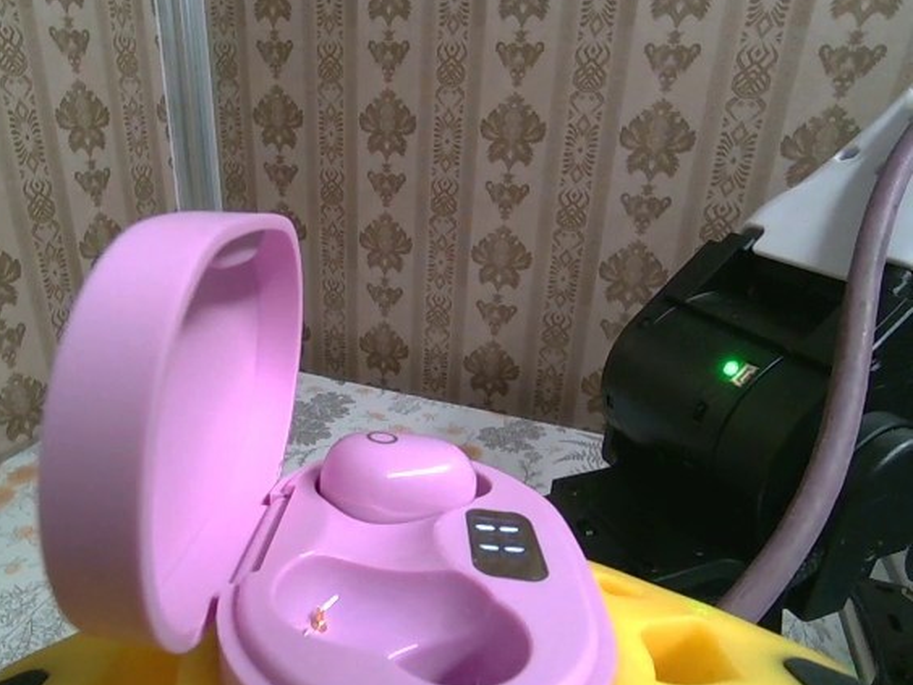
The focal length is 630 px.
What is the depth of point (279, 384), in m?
0.10
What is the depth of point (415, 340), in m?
0.79
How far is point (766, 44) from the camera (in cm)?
54.4
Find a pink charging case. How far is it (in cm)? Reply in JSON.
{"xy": [400, 598], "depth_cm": 7.4}
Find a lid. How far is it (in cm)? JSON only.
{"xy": [209, 339], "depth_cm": 8.4}
